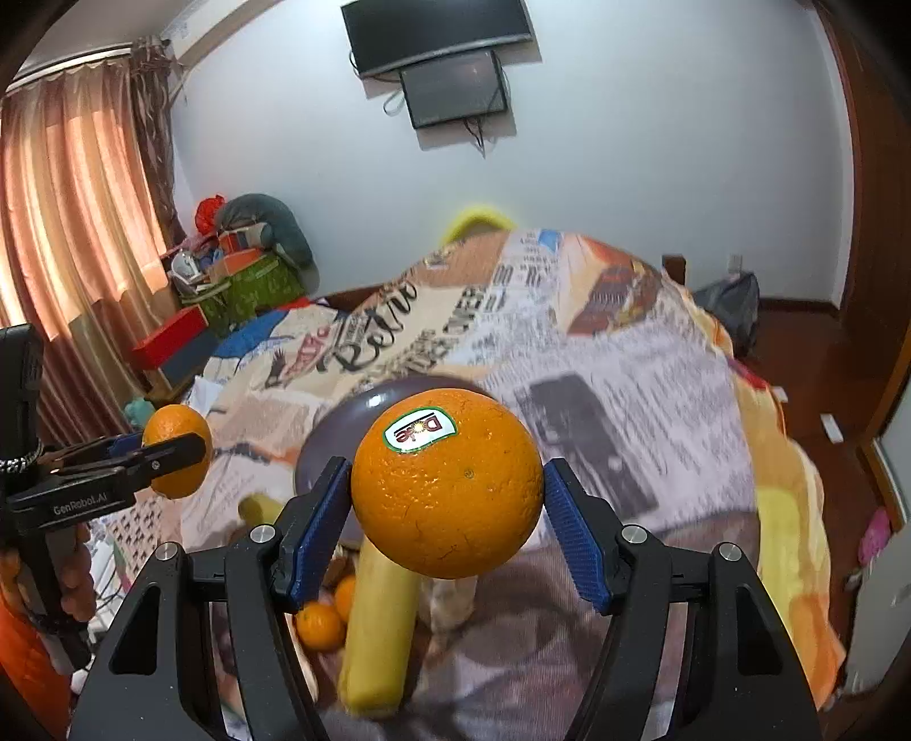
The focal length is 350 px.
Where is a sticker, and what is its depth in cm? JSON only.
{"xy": [425, 426], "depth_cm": 10.1}
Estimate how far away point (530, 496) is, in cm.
9.7
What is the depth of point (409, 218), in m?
1.49
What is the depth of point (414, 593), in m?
0.16
